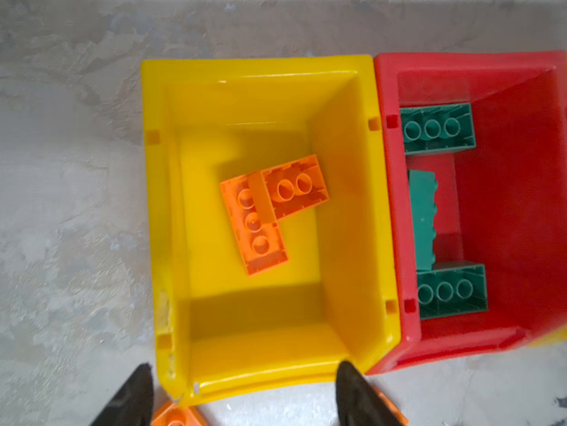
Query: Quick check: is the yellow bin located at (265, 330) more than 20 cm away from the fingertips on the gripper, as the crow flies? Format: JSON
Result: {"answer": false}
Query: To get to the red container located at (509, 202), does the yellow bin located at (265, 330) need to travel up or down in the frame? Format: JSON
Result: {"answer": "up"}
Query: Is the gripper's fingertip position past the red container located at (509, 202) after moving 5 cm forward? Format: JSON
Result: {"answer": false}
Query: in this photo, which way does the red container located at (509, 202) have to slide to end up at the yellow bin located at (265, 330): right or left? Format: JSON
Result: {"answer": "left"}
